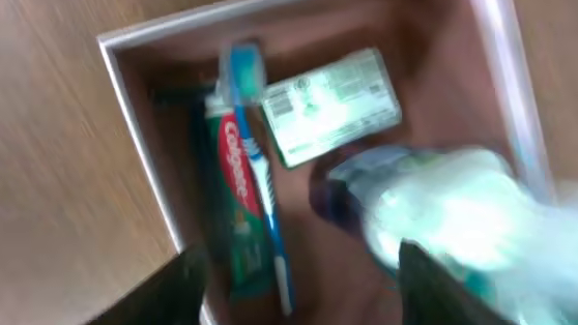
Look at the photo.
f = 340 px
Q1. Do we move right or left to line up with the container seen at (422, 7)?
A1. From what I can see, right.

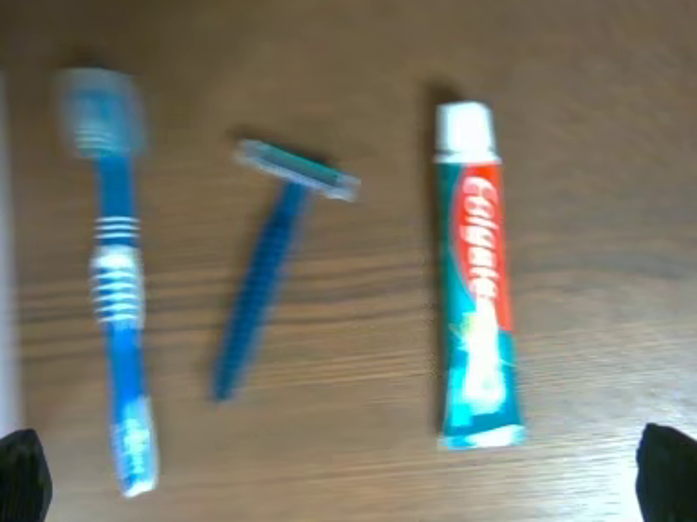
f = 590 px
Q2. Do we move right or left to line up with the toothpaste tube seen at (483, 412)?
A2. From what I can see, right.

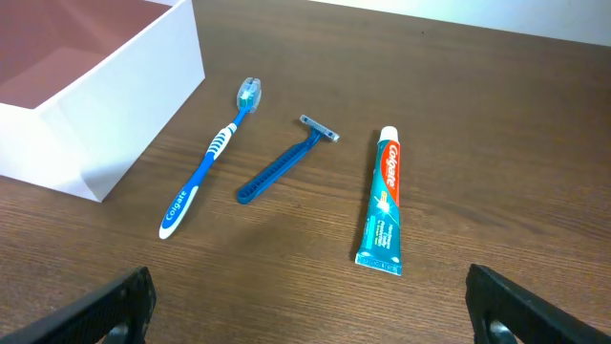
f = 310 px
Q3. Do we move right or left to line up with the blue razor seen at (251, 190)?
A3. From what I can see, left.

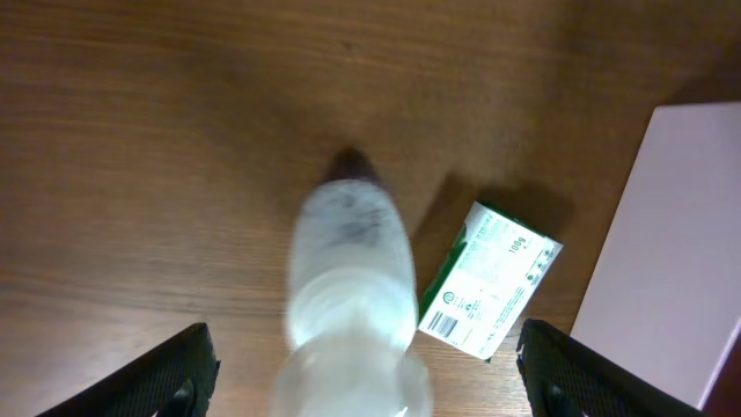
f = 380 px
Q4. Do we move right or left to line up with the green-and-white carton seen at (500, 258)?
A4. From what I can see, right.

